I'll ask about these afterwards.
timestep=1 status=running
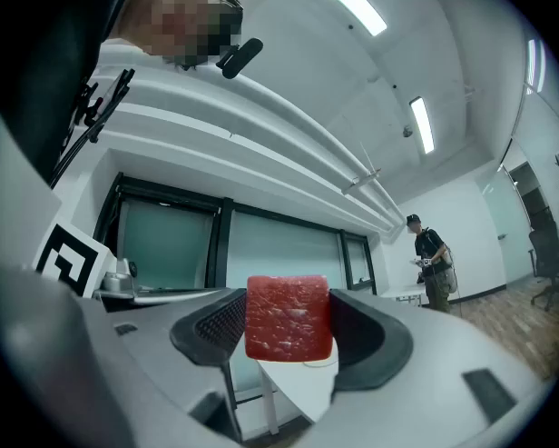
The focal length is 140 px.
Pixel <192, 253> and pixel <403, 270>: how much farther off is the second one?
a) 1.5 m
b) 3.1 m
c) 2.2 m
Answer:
a
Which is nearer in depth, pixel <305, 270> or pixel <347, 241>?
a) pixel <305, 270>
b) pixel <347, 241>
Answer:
a
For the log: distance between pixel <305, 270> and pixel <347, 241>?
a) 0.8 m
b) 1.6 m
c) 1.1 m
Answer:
c
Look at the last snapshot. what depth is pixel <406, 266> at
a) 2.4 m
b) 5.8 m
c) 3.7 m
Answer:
a
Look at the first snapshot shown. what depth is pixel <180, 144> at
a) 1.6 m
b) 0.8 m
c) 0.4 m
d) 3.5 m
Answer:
b
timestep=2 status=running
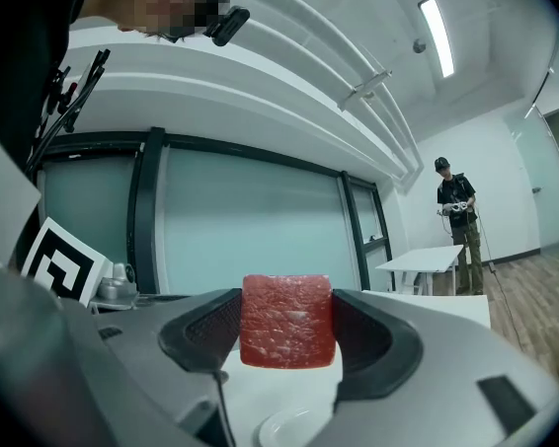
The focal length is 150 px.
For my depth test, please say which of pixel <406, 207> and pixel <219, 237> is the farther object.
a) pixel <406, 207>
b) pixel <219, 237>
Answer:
a
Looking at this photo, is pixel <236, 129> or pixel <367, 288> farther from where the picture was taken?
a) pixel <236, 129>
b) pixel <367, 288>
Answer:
b
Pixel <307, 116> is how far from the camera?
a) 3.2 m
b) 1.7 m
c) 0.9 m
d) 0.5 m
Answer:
c
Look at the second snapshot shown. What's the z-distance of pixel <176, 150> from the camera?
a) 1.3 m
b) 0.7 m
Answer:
b
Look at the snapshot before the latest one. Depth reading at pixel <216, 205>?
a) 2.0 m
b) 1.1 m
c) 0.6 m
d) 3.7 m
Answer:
b
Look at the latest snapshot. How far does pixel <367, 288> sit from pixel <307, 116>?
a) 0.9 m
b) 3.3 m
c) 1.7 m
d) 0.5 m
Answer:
c
